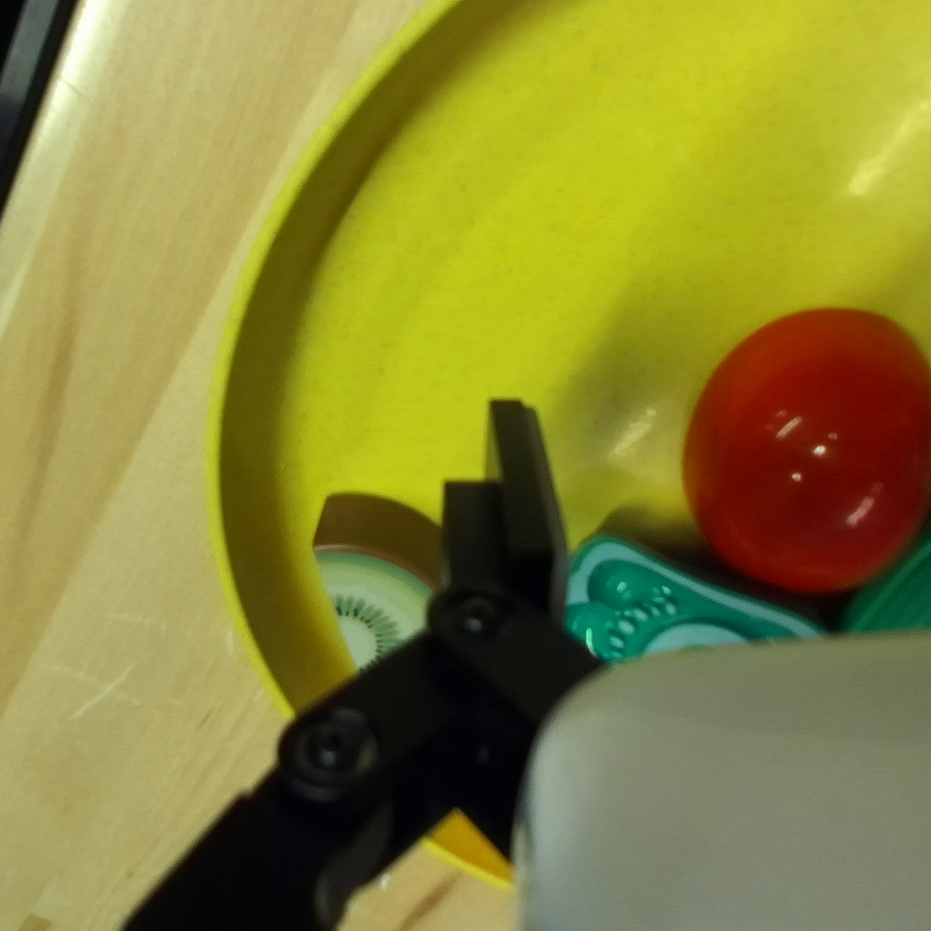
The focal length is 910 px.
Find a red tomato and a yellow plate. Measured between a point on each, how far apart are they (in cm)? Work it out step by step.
Red tomato: pixel (816, 415), depth ≈ 16.5 cm
Yellow plate: pixel (615, 176), depth ≈ 16.7 cm
Difference in the image plane ≈ 5.6 cm
Depth difference = 16.7 - 16.5 = 0.2 cm
Distance = √(difference in the image plane² + depth difference²) = √(5.6² + 0.2²) = 5.6 cm
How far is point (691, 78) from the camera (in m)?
0.16
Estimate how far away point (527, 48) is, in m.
0.16
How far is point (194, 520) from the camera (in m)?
0.21
